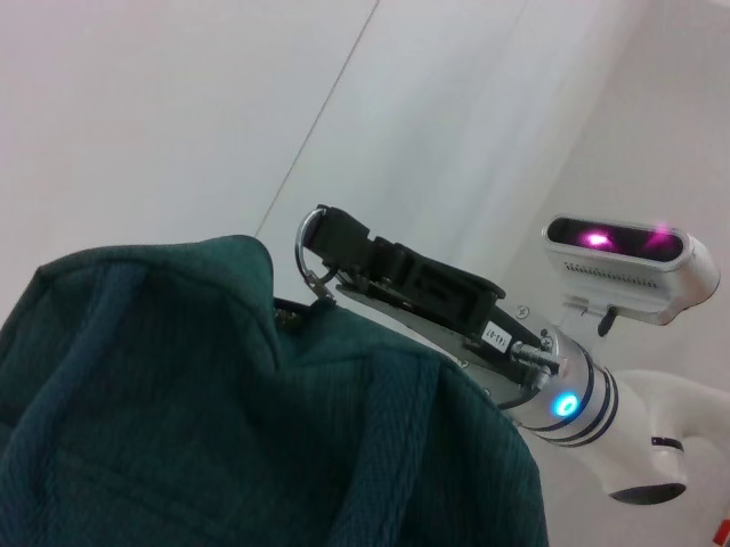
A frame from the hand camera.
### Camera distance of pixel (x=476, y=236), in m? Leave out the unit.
1.35

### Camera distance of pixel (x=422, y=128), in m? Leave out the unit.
0.93

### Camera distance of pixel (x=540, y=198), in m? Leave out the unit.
1.62

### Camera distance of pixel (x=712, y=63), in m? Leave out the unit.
1.60

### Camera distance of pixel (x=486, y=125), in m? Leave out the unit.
1.12

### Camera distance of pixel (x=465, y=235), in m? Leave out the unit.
1.29

